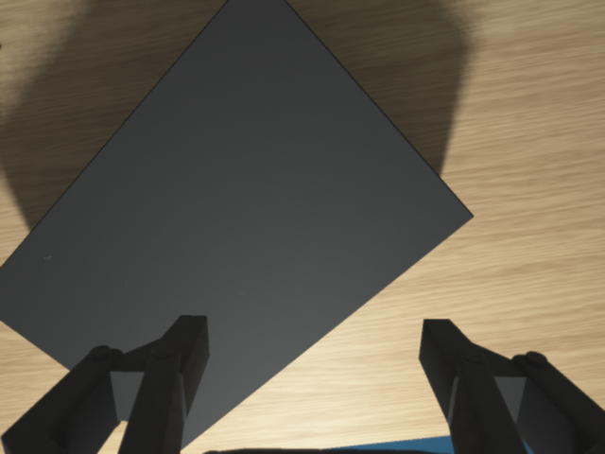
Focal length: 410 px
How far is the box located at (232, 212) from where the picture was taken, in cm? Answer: 19.2 cm
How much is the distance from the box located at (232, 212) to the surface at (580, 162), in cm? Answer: 20.6 cm
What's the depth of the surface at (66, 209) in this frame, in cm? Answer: 19.3 cm
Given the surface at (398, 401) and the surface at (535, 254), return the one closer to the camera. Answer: The surface at (535, 254)
